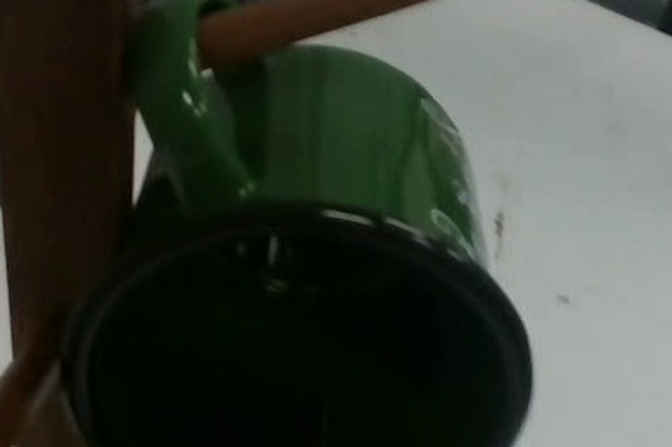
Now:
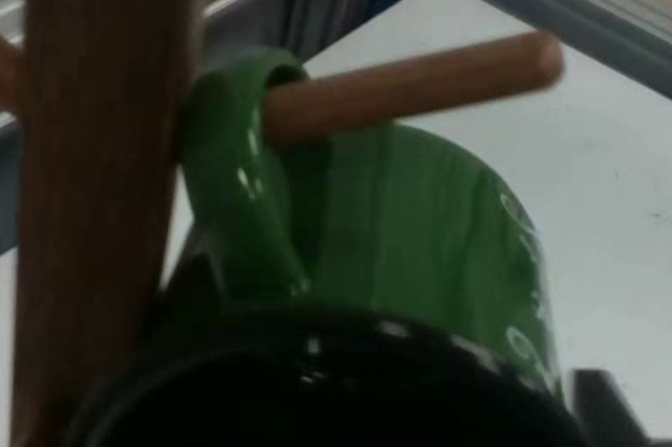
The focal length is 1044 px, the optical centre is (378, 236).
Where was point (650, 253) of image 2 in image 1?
[607, 162]
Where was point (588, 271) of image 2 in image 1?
[549, 183]
